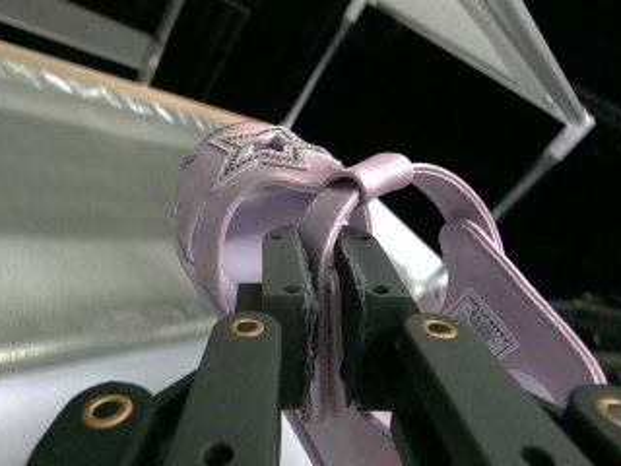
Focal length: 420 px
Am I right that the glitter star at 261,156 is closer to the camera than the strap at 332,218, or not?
No.
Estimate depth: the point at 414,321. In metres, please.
Roughly 0.073 metres from the viewpoint.
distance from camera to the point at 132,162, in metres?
0.298 metres or so.
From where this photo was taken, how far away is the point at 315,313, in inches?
I'd estimate 3.4 inches.
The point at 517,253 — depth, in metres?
Roughly 1.195 metres.
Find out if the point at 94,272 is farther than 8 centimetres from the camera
Yes.
